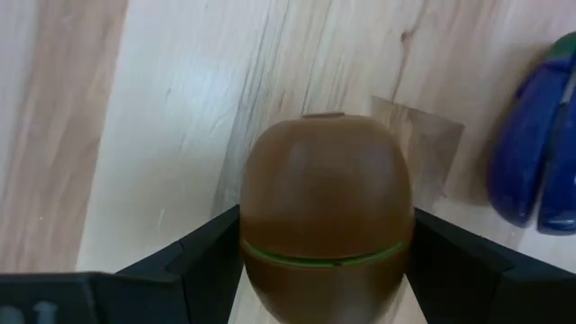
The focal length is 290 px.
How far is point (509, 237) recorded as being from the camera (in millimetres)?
126

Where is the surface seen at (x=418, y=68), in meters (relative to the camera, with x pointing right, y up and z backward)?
(0.049, 0.037, -0.110)

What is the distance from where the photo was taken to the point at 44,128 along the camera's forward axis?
0.101 m

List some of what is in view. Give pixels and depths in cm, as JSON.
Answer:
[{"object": "brown fruit", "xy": [325, 211], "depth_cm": 7.1}, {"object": "dark purple fruit", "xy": [535, 154], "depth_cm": 9.3}]

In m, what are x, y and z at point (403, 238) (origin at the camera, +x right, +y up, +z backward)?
(0.031, -0.020, -0.079)

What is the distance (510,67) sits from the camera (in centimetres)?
11.4

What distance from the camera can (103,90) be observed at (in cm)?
10.1

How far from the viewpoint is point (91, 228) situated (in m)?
0.108

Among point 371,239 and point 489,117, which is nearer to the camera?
point 371,239

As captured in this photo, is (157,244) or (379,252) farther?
(157,244)

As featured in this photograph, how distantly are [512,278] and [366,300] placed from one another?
33 millimetres

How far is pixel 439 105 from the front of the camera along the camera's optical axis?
0.372 ft

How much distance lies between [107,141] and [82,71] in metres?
0.025

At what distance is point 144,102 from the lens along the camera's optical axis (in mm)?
103

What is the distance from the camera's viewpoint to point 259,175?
0.079m

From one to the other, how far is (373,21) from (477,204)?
0.086m

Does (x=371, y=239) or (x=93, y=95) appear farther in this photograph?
(x=93, y=95)

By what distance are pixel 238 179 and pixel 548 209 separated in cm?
10.5
